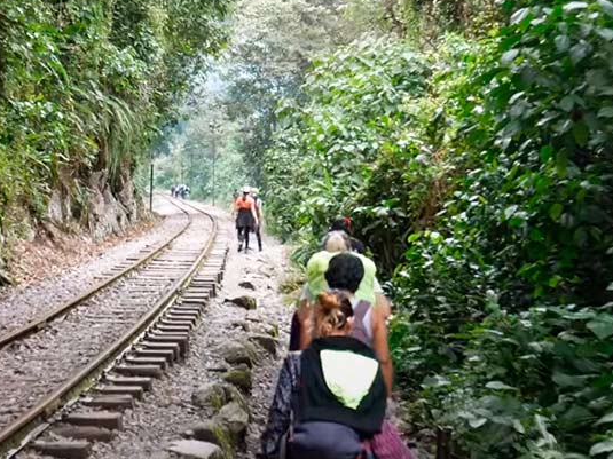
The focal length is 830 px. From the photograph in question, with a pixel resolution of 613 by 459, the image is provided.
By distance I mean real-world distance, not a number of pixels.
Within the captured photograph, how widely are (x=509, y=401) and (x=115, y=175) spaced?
83.0 ft

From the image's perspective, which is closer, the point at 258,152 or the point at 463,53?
the point at 463,53

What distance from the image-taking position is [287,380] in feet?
12.9

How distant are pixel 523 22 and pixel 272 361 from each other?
20.1 ft

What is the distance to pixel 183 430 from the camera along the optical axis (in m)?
6.81

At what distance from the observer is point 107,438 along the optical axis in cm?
648

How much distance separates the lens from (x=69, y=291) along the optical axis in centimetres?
1430

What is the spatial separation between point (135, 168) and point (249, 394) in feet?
85.1

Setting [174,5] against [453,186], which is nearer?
[453,186]

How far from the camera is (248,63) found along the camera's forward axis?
37.3 meters

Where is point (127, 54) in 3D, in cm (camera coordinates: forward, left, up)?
(2199, 484, 476)

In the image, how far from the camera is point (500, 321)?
6339mm

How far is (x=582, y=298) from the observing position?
251 inches

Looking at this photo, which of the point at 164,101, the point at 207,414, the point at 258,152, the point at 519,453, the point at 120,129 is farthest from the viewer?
the point at 258,152

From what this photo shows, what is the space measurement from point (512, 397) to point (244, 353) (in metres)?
4.36

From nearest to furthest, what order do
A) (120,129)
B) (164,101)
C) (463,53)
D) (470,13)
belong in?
(463,53)
(470,13)
(120,129)
(164,101)

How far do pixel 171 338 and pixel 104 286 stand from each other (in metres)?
4.71

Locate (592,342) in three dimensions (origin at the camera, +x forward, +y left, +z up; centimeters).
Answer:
(538, -171, -68)

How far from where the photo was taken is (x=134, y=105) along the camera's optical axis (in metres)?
26.5

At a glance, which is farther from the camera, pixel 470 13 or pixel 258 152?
pixel 258 152

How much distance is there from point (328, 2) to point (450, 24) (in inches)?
816

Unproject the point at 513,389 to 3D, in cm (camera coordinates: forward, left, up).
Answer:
(567, -131, -102)

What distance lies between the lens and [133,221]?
32.3 metres
